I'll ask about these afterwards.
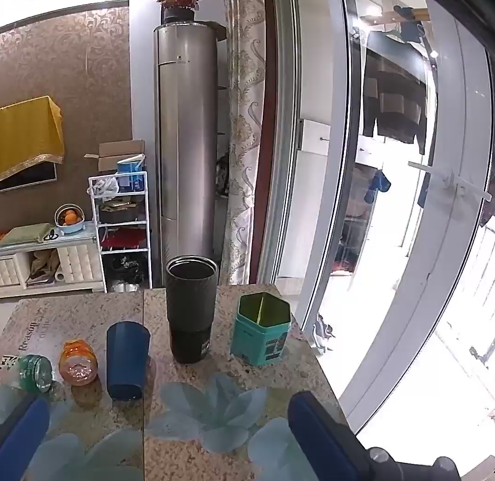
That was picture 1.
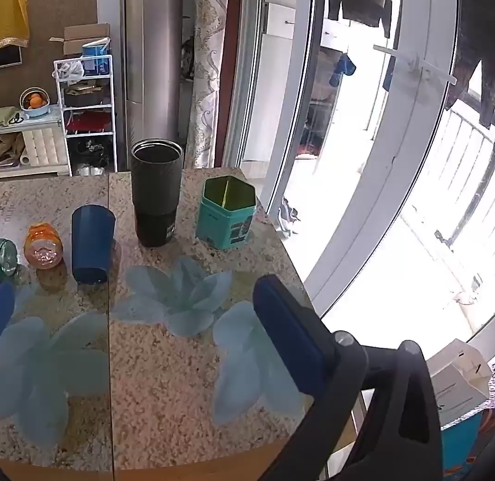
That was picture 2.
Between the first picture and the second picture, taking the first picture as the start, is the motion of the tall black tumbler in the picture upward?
yes
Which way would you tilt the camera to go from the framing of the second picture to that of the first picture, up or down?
up
